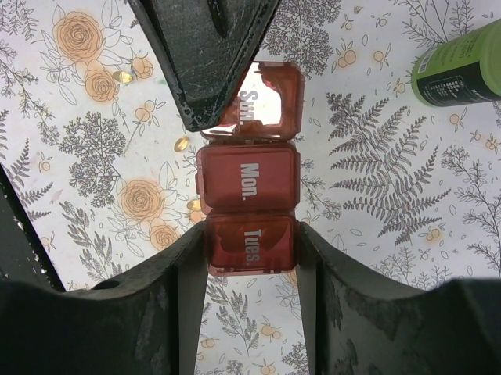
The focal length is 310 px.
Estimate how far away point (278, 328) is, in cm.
31.0
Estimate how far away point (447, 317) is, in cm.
3.6
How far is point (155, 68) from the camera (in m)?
0.26
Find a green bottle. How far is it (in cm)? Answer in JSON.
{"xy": [458, 73], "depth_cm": 20.1}
